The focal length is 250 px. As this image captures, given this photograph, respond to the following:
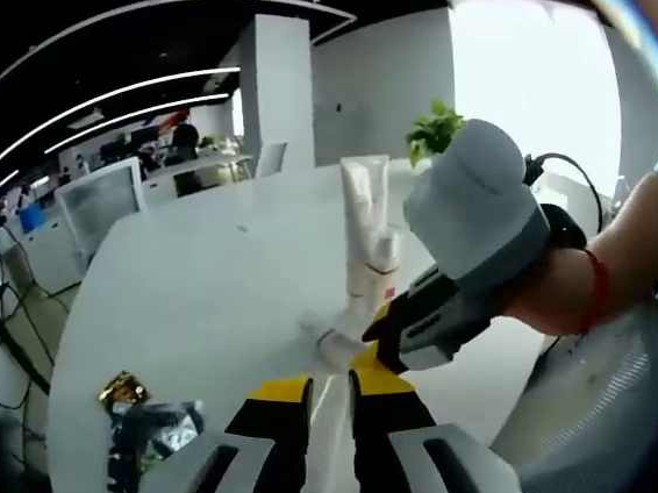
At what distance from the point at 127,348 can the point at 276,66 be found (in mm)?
3106

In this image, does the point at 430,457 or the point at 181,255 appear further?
the point at 181,255

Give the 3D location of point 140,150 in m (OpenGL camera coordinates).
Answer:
(-3.298, 1.755, -3.161)

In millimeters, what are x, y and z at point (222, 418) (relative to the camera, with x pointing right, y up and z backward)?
(-96, -155, -169)

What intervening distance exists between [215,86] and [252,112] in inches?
102.96

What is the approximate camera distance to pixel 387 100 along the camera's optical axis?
2562mm

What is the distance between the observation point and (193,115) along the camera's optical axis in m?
3.989

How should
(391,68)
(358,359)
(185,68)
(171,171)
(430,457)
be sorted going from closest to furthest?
(430,457)
(358,359)
(171,171)
(391,68)
(185,68)

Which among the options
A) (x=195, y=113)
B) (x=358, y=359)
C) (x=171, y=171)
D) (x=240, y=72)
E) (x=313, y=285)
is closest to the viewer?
(x=358, y=359)

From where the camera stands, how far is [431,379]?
0.204 metres

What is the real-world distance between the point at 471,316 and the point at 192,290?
1.229 feet

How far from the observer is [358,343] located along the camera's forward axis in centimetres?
23.0

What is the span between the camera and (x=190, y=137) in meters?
3.266

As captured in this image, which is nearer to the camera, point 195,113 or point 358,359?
point 358,359

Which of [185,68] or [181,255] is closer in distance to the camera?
[181,255]

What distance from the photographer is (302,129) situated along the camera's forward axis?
286.2 centimetres

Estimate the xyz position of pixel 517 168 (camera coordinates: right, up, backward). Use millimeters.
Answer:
(84, 36, -82)

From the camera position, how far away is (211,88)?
3895 millimetres

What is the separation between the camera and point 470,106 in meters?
1.860

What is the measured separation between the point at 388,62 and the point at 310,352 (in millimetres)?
3227

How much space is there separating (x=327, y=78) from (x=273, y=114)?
127.9 centimetres

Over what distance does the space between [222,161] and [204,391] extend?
2.732m

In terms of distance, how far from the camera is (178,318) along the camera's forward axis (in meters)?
0.287
